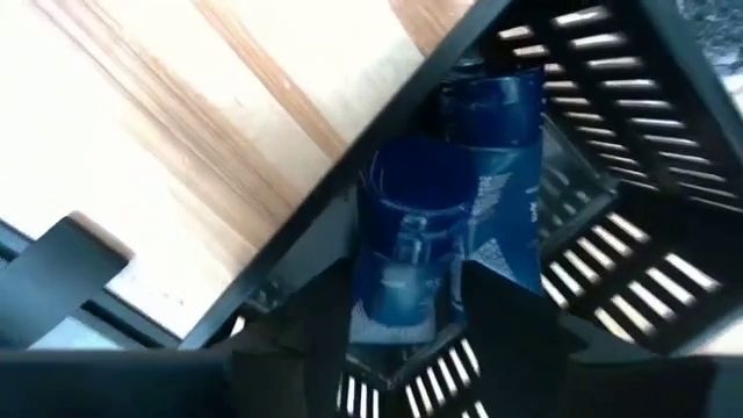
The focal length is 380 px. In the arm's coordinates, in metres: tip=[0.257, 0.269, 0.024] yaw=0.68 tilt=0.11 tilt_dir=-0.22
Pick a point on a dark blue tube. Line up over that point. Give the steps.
Dark blue tube: at (405, 243)
Spot straight below the gripper: (408, 274)
Error right in the image ≈ -0.003 m
Error up in the image ≈ 0.017 m
Image right, in the arm's axes = (cos(yaw), sin(yaw)) = (cos(0.68), sin(0.68)) = (0.778, 0.629)
Image up, in the arm's axes = (-sin(yaw), cos(yaw)) = (-0.629, 0.778)
Move = error right × image right + error up × image up = -0.003 × (0.778, 0.629) + 0.017 × (-0.629, 0.778) = (-0.013, 0.011) m
Goal = tip + move = (0.257, 0.269) + (-0.013, 0.011) = (0.244, 0.280) m
Distance to move = √((-0.013)² + 0.011²) = 0.017 m
Lined up to begin with (within 0.02 m)? 0.017 < 0.02, so yes
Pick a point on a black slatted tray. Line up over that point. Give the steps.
Black slatted tray: at (627, 173)
Spot straight below the gripper: (408, 274)
Error right in the image ≈ 0.079 m
Error up in the image ≈ 0.021 m
Image right, in the arm's axes = (cos(yaw), sin(yaw)) = (cos(0.68), sin(0.68)) = (0.778, 0.629)
Image up, in the arm's axes = (-sin(yaw), cos(yaw)) = (-0.629, 0.778)
Move = error right × image right + error up × image up = 0.079 × (0.778, 0.629) + 0.021 × (-0.629, 0.778) = (0.048, 0.066) m
Goal = tip + move = (0.257, 0.269) + (0.048, 0.066) = (0.305, 0.335) m
Distance to move = √(0.048² + 0.066²) = 0.082 m
Lined up to begin with (within 0.02 m)? 0.082 ≥ 0.02, so no
